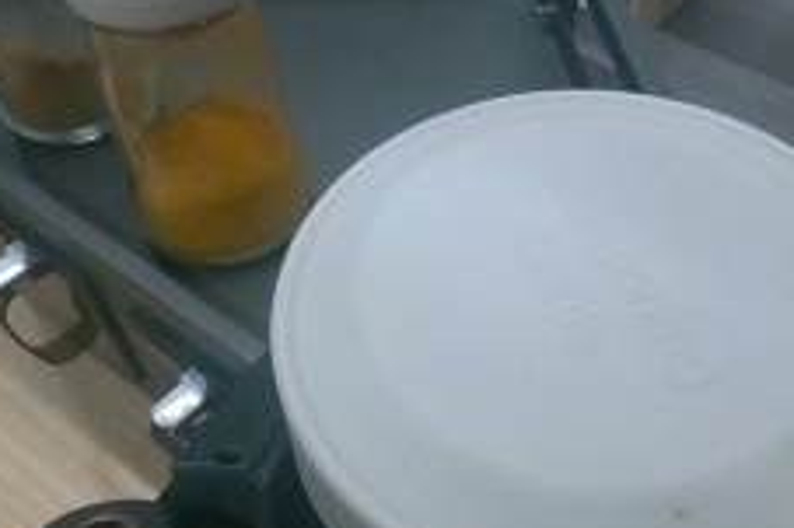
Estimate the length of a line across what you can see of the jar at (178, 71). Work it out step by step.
True size ≈ 4.7 cm
Endpoints: (109, 95), (262, 44)
Size in pixels = sqrt((262 - 109)^2 + (95 - 44)^2) = 161 px
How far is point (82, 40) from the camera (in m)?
0.276
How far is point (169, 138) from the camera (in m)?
0.232
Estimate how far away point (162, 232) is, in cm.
26.2
